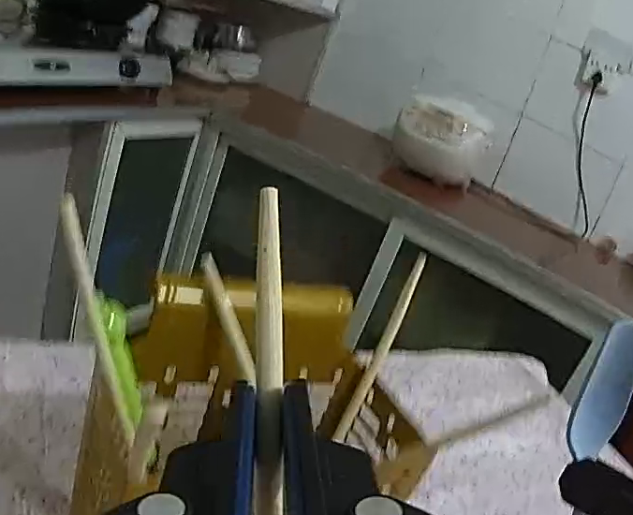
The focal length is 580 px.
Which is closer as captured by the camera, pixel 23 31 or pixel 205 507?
pixel 205 507

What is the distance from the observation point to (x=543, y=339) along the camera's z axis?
110.7 cm

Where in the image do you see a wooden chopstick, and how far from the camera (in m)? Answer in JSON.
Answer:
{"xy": [270, 298], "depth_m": 0.137}

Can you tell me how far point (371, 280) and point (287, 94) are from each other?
0.892 metres

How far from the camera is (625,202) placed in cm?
147.0

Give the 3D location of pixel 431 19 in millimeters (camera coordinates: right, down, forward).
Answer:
(354, -710, 1614)

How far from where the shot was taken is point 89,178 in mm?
1131

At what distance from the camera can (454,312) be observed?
120.3cm

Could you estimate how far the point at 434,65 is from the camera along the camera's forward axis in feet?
5.386

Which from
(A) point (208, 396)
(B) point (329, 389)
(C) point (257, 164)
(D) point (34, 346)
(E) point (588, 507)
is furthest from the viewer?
(C) point (257, 164)

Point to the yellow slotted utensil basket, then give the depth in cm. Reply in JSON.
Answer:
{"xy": [193, 335], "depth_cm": 25.7}

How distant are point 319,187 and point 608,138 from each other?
33.77 inches

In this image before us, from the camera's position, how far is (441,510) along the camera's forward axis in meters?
0.401

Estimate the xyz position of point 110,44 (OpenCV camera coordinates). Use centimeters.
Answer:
(-45.4, -48.1, 118.0)

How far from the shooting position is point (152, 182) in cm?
130.0

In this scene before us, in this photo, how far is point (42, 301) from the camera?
1.246 meters

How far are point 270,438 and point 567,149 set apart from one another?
5.290 ft

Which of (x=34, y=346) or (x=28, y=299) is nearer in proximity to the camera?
(x=34, y=346)

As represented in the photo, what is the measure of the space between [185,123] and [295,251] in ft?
1.294
